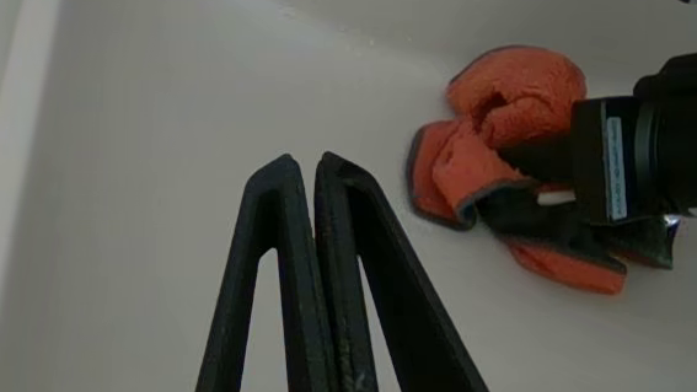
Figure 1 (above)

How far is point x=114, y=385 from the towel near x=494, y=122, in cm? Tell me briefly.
22.8 cm or so.
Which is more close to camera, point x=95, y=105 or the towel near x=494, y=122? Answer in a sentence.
Point x=95, y=105 is the nearer one.
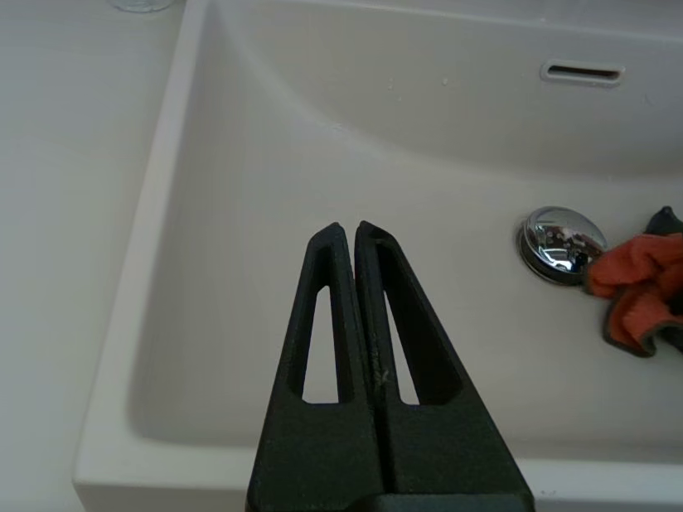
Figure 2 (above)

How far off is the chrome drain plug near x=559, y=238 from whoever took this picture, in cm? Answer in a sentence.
I'd say 44.2 cm.
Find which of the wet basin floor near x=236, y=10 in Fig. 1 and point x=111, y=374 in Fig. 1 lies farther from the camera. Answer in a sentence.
It's the wet basin floor near x=236, y=10 in Fig. 1.
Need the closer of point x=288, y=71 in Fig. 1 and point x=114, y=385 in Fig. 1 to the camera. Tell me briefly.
Should be point x=114, y=385 in Fig. 1.
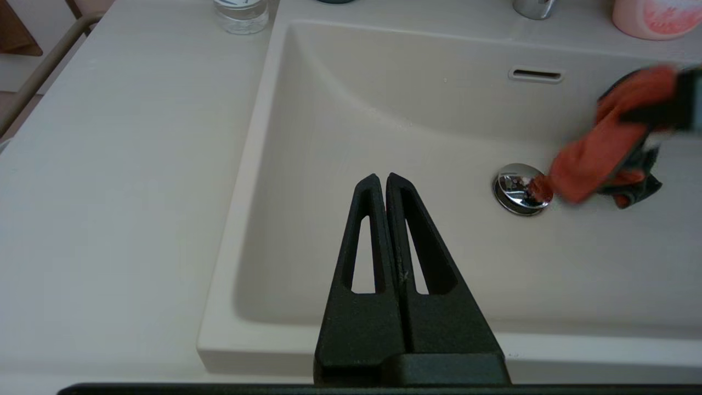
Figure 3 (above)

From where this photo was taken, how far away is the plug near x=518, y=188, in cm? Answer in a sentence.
I'd say 42.4 cm.
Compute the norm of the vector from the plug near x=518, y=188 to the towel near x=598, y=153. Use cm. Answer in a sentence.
It comes to 8.9 cm.
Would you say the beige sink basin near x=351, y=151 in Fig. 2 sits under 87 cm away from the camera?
yes
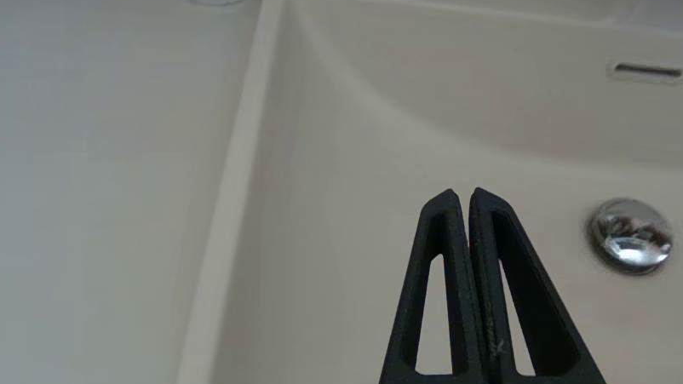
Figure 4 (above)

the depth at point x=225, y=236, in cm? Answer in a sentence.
The camera is 27.5 cm from point x=225, y=236.
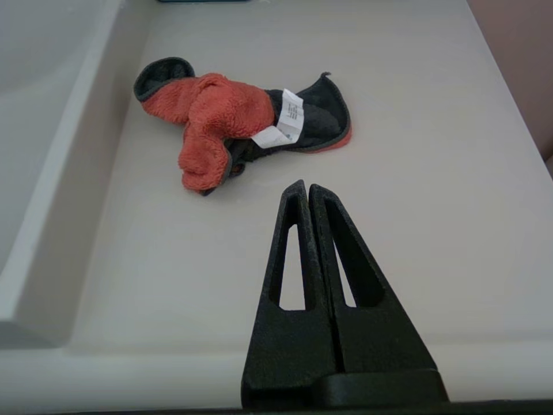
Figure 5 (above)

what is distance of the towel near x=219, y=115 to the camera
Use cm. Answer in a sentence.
The camera is 27.2 cm from the towel near x=219, y=115.
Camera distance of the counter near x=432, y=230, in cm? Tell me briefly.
Estimated at 28.6 cm.
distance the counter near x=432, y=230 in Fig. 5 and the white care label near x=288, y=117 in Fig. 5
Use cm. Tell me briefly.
roughly 14.6 cm
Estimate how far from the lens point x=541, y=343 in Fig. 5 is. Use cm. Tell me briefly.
About 24.1 cm.
